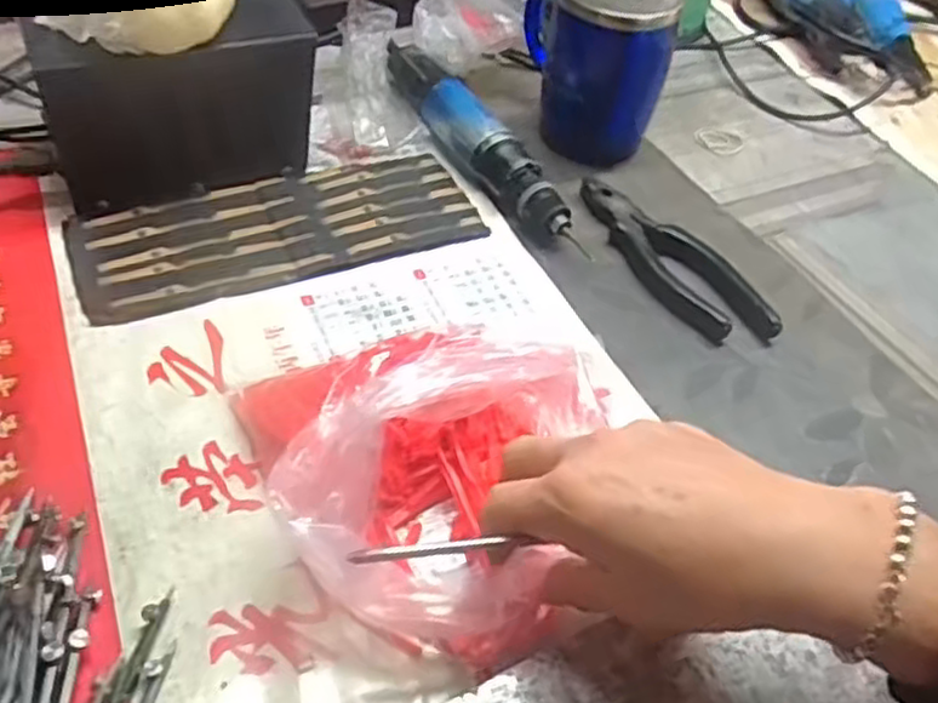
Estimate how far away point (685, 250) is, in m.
0.517
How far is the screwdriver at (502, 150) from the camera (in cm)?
58.1
